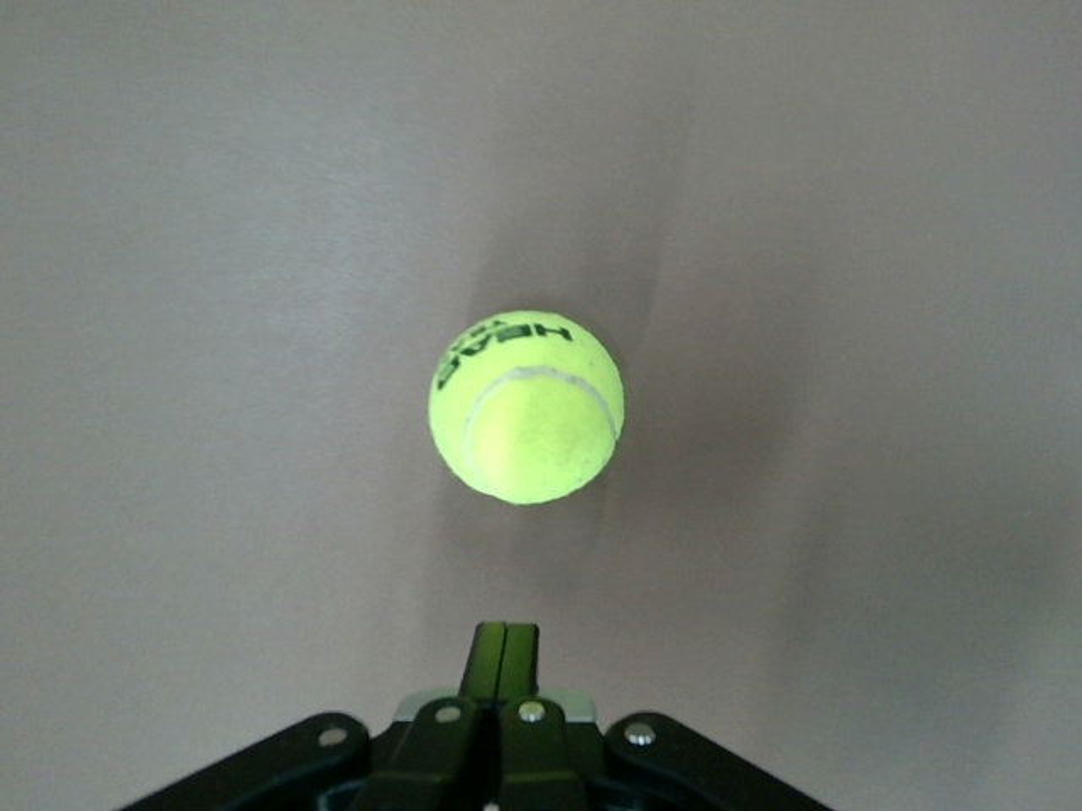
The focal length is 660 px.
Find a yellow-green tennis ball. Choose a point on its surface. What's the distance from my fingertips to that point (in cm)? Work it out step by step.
Where the fingertips would meet: pixel (505, 660), depth: about 16.4 cm
Yellow-green tennis ball: pixel (528, 389), depth: about 20.4 cm
Forward = object depth - fingertip depth = 20.4 - 16.4 = 4.0 cm
Right of the fingertips: about 0.5 cm
Down from the fingertips: about -7.0 cm
Distance = sqrt(forward^2 + right^2 + down^2) = sqrt(4.0^2 + 0.5^2 + (-7.0)^2) = 8.1 cm
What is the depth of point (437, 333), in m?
0.251
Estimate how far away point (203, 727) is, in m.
0.266
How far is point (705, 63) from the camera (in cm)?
24.6
